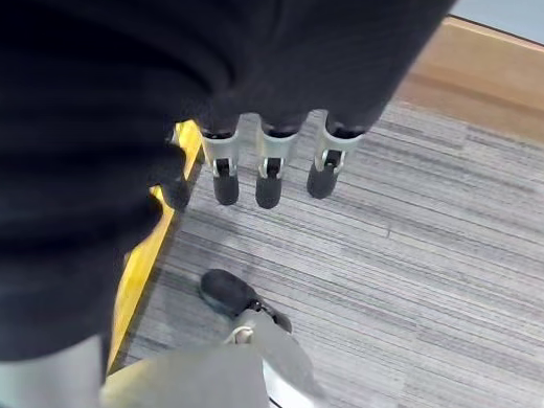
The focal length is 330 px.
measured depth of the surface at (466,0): 42 cm
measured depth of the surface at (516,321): 55 cm
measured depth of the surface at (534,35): 43 cm
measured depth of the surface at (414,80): 55 cm
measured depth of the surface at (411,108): 61 cm
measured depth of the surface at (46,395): 6 cm
